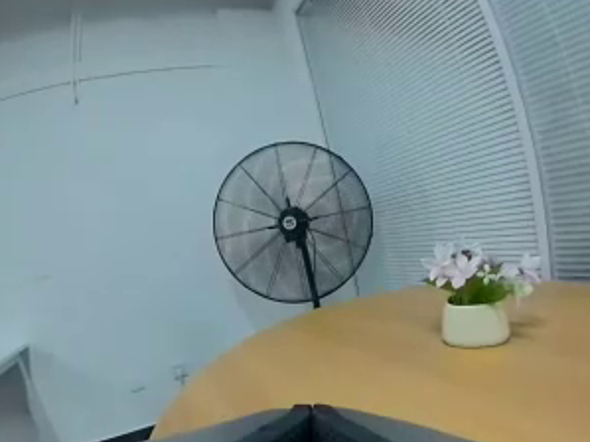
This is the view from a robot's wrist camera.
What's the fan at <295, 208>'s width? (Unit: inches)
29.4 inches

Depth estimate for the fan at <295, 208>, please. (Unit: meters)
1.413 meters

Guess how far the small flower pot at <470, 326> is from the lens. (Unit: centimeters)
47.6 centimeters

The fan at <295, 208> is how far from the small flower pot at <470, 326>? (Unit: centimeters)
106.5 centimeters

